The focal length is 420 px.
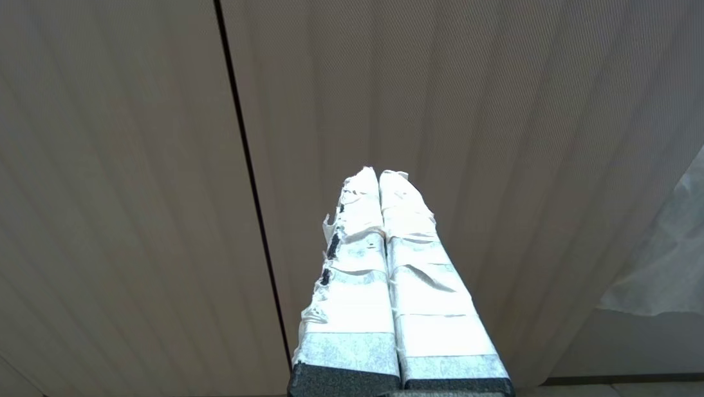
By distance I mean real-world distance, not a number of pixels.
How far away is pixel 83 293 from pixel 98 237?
4.41 inches

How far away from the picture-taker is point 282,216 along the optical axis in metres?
0.411

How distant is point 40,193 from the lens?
1.256ft

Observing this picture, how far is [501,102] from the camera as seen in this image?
340 mm

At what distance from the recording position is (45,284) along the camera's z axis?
0.474 m

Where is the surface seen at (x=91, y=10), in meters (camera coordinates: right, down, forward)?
(-0.176, -0.126, 0.281)

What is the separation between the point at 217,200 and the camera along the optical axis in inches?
15.53

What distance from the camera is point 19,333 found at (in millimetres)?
544

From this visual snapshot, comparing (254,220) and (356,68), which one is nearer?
(356,68)

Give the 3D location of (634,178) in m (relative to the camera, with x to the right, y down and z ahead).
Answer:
(0.266, -0.019, 0.400)

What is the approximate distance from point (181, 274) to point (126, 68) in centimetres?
24.0

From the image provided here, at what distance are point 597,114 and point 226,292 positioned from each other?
1.362ft

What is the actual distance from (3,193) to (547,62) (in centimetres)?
48.6

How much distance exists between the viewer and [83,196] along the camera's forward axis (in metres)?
0.386

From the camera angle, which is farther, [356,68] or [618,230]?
[618,230]

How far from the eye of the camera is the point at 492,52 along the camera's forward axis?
12.31 inches

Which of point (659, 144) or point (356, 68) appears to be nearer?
point (356, 68)

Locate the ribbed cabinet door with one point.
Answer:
(445, 102)
